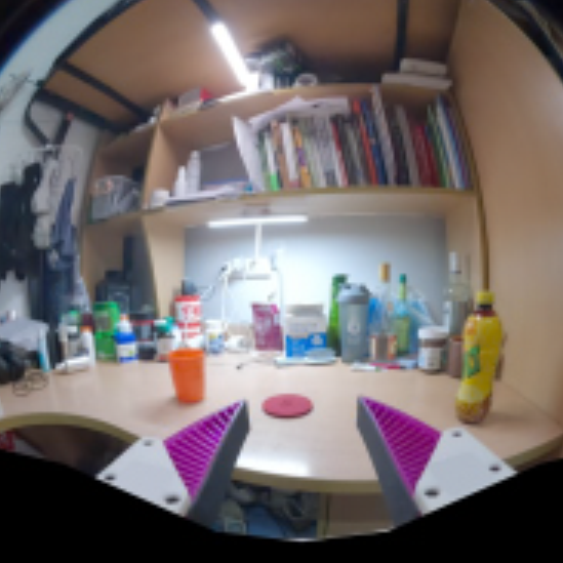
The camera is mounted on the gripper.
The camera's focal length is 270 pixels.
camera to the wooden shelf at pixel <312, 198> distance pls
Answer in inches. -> It's roughly 27.1in from the lens.
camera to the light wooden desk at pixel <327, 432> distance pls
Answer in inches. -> It's roughly 13.8in from the lens.
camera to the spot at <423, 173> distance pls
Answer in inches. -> It's roughly 25.0in from the lens.
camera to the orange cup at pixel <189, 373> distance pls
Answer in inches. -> It's roughly 17.9in from the lens.
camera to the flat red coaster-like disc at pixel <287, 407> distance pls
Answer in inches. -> It's roughly 17.2in from the lens.
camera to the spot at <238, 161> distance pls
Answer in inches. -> It's roughly 42.4in from the lens.
